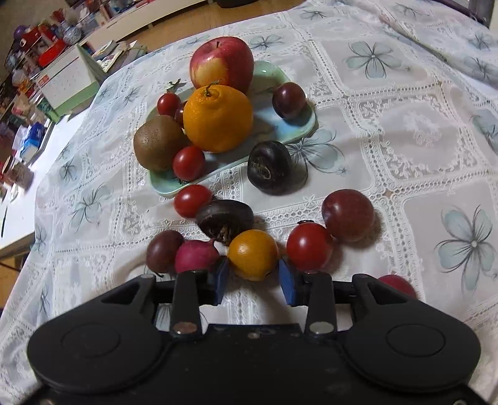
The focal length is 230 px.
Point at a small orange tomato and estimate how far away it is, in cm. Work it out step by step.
Location: (253, 254)
Opposite edges: (235, 271), (272, 237)
Size in the image = √((272 − 235)² + (271 − 237)²) = 50 px
Real size ≈ 3.0 cm
Distance = focal length × real size ÷ size in the image = 230 × 3.0 ÷ 50 = 13.8 cm
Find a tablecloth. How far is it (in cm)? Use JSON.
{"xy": [404, 131], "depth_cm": 18.3}
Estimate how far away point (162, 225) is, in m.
0.20
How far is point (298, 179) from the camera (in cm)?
19.8
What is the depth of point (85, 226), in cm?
22.4
